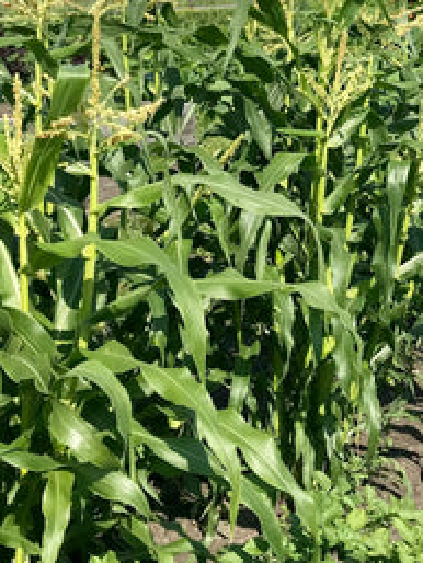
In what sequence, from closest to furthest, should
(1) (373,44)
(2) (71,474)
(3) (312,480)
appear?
(2) (71,474), (3) (312,480), (1) (373,44)

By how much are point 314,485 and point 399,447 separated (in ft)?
2.40

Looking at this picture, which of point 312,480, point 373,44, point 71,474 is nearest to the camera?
point 71,474

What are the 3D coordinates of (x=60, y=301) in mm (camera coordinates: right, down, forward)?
(-319, 38, 2170)

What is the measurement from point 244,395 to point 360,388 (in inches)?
12.0

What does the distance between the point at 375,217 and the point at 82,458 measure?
1.06m

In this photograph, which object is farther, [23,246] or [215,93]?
[215,93]

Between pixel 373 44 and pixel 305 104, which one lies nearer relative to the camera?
pixel 305 104

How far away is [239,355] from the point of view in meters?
2.62

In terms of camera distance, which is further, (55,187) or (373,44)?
(373,44)

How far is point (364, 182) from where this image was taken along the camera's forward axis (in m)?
2.75

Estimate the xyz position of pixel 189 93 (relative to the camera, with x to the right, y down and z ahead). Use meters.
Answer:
(-0.06, -0.53, 2.72)

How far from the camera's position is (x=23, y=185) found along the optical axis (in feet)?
6.33

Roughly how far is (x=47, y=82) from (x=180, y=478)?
3.68ft

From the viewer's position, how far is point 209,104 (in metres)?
2.92

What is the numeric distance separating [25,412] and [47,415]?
50 mm

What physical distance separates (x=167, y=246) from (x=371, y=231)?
891mm

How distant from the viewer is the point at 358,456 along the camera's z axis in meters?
2.98

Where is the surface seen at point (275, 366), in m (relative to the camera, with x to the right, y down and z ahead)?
(0.17, 0.22, 2.61)

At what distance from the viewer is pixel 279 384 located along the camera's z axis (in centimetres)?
260

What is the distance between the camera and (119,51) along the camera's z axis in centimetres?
270

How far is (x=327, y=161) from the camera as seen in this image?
2.74 m

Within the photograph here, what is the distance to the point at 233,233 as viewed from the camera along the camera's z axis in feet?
8.37
